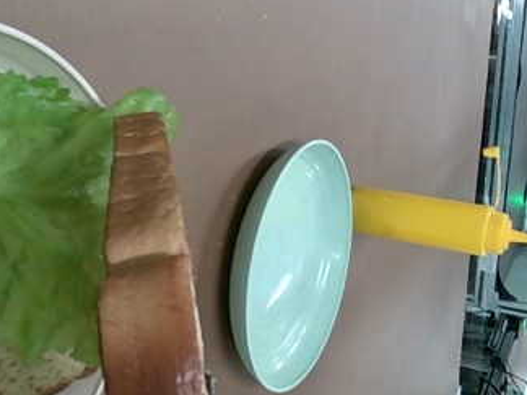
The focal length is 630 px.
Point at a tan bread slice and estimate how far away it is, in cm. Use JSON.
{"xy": [153, 366], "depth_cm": 11.8}
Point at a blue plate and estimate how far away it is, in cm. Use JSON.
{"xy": [290, 262], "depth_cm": 53.6}
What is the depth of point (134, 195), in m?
0.153
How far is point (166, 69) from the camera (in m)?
0.365
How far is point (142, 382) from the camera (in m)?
0.118
